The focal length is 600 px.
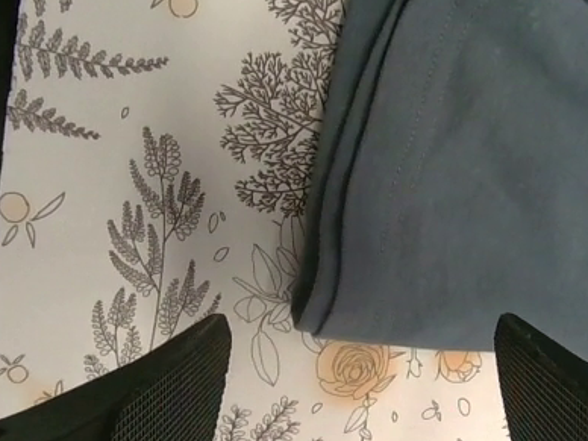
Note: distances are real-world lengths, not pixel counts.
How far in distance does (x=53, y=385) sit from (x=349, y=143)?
118 millimetres

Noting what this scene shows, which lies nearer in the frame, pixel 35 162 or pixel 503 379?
pixel 503 379

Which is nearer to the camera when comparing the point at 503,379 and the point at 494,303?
the point at 503,379

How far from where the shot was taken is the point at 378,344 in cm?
20.0

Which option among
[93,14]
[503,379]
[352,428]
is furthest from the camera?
[352,428]

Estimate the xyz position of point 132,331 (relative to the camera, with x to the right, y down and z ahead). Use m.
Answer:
(-0.049, 0.034, 0.189)

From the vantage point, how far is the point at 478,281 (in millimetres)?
201

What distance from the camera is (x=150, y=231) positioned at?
182 mm

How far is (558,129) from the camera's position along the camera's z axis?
0.19 meters

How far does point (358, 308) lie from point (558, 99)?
9.4cm

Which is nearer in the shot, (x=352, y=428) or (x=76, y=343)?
(x=76, y=343)

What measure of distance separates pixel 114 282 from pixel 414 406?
0.369 ft

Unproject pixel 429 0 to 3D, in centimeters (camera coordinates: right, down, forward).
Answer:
(4.0, -6.4, 17.3)

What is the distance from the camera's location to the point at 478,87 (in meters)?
0.18

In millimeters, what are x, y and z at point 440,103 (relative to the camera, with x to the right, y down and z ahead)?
(45, -36, 182)

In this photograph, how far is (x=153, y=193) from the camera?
0.586ft

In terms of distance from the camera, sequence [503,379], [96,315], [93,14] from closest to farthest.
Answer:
[503,379] → [93,14] → [96,315]

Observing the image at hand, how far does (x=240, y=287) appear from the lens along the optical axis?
0.624ft

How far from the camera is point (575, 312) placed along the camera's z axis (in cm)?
21.0

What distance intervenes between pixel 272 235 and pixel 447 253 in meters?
0.06

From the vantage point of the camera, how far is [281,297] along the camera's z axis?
0.19m

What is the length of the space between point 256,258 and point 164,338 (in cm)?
3.9

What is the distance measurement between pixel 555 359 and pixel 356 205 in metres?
0.09
